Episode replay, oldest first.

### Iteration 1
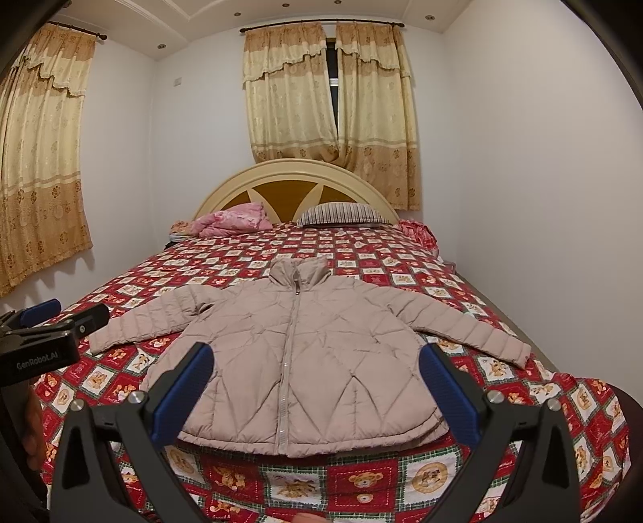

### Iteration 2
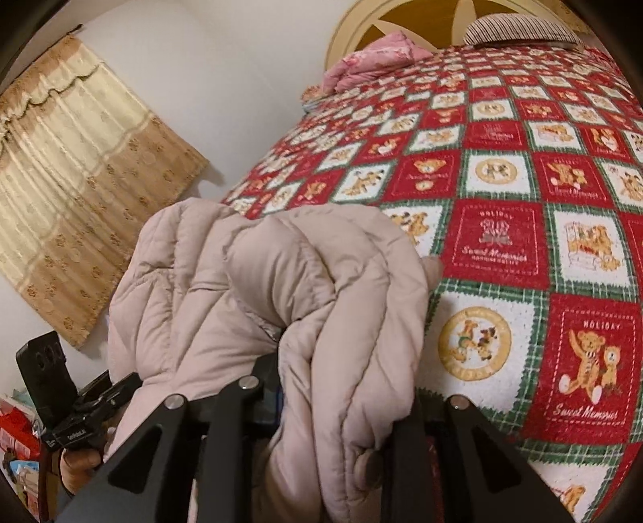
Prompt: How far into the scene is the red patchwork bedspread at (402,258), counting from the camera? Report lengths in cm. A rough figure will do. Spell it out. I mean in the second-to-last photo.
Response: One hundred one centimetres

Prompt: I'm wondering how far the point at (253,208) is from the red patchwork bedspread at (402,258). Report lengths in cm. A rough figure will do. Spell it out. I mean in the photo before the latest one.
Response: One hundred twenty-six centimetres

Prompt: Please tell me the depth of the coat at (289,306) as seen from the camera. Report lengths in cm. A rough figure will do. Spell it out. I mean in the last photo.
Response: Nine centimetres

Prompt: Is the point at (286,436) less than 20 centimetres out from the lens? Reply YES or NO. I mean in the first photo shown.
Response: NO

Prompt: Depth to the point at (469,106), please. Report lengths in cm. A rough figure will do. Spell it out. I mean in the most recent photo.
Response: Twenty-nine centimetres

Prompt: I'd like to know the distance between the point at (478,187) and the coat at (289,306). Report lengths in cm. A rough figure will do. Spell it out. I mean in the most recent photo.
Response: Twenty-one centimetres

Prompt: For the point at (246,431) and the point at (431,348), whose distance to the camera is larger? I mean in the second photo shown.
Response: The point at (431,348)

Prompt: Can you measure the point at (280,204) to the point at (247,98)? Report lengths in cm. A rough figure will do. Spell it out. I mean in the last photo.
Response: One hundred seventy-three centimetres

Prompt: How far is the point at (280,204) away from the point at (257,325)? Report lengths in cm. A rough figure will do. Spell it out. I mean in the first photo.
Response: One hundred sixty-two centimetres

